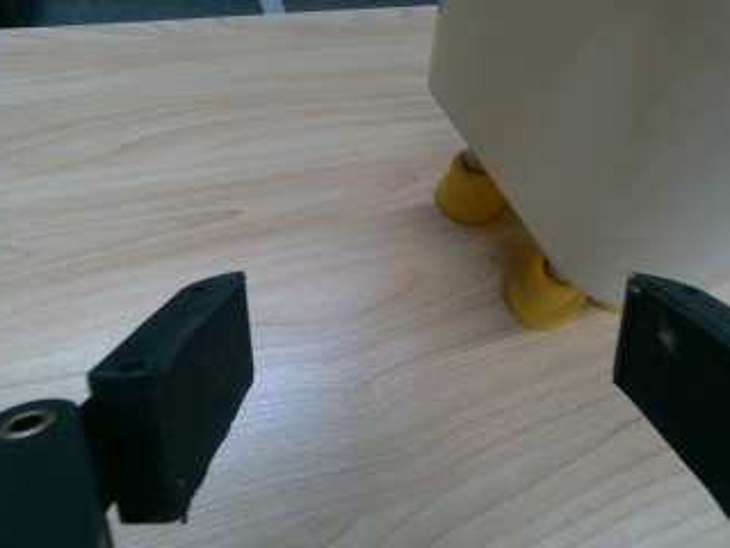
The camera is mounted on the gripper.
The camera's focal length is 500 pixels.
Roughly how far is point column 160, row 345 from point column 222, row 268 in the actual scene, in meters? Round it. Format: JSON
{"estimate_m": 0.17}
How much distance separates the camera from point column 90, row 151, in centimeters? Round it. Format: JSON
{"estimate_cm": 26}
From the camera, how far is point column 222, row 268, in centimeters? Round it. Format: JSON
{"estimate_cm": 23}
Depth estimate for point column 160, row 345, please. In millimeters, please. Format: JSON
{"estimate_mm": 70}
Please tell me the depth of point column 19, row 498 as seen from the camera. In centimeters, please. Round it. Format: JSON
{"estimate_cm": 5}
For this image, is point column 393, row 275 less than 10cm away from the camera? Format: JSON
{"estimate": false}
